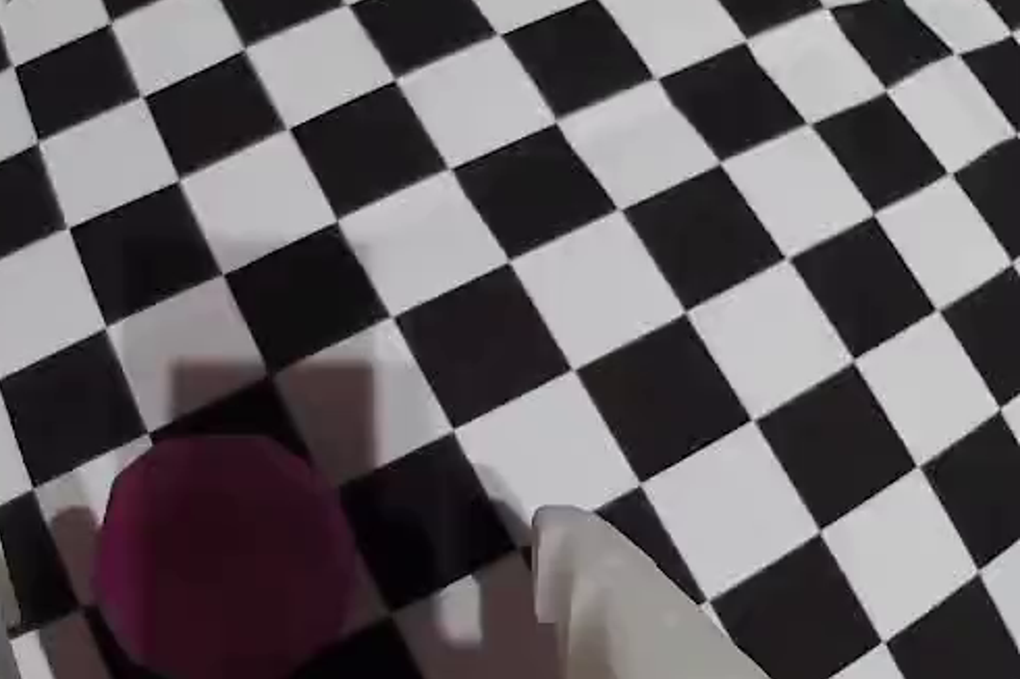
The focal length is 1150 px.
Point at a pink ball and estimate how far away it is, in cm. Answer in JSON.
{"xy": [227, 561], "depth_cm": 13.2}
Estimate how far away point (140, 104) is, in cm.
19.2
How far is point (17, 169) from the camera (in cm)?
18.8
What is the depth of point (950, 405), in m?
0.17
